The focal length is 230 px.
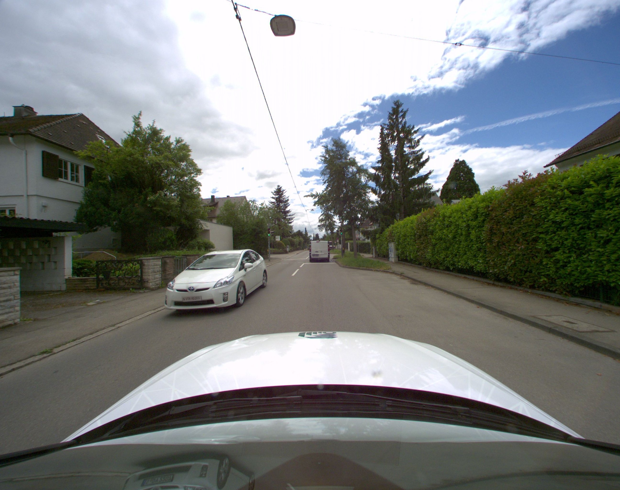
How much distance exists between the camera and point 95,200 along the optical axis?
1254cm

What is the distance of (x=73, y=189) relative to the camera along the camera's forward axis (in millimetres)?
13548

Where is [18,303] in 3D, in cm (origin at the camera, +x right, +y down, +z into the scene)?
(-603, 120, 473)

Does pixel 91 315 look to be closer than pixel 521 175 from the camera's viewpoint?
Yes

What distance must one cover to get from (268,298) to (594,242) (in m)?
7.50

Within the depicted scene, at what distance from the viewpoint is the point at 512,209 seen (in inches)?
257

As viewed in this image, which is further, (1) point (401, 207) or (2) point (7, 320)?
(1) point (401, 207)

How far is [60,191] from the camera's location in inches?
507

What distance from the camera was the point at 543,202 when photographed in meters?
5.63

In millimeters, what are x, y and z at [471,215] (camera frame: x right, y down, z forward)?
(5575, -973, 8214)

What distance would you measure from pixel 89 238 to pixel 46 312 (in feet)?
38.3

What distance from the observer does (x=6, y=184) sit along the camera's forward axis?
11.8 meters

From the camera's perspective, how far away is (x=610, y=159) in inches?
188

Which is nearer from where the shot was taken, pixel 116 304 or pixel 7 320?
pixel 7 320

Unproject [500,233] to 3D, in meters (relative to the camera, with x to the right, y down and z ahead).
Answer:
(5.59, -0.31, 6.95)

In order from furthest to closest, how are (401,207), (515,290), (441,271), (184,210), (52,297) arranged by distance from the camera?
(401,207) → (184,210) → (441,271) → (52,297) → (515,290)

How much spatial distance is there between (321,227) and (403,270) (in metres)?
32.2

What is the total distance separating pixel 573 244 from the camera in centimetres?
505

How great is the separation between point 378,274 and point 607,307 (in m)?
7.18

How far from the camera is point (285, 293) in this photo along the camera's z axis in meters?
7.37

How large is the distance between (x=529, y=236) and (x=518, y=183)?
1.73 m

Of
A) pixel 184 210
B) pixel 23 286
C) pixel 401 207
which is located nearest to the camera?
pixel 23 286

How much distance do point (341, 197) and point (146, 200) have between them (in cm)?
1305
